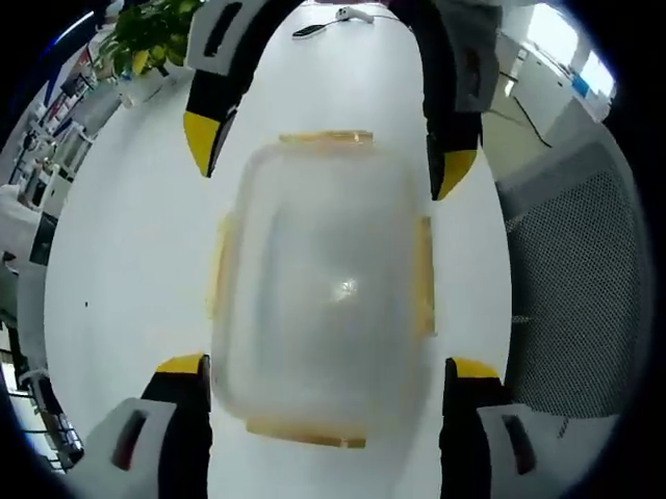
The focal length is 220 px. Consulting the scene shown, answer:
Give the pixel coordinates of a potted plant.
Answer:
(146, 35)

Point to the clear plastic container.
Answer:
(322, 291)

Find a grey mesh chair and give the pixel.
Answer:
(584, 281)

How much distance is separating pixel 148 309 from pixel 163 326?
0.04 m

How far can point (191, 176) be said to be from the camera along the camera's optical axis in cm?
22.6

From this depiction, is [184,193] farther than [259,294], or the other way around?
[184,193]

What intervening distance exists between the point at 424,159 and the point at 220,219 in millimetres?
222

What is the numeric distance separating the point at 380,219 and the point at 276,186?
10.6 centimetres

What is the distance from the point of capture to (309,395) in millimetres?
154

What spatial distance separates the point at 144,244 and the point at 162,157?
15.2 centimetres

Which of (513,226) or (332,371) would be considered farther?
(513,226)

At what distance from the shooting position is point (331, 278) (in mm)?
178

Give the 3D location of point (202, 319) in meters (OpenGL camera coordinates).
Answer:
(-0.122, -0.059, -0.177)

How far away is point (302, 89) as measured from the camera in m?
0.25

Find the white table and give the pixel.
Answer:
(124, 238)

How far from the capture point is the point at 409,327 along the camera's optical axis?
0.16 m

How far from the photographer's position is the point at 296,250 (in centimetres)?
18.7

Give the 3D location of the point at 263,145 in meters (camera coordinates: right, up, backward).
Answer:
(-0.078, 0.131, -0.225)

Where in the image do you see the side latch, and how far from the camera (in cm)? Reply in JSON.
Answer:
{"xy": [425, 276], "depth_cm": 17.2}

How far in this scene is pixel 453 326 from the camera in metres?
0.16

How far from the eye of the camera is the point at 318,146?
0.22m

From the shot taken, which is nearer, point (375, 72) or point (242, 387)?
point (242, 387)
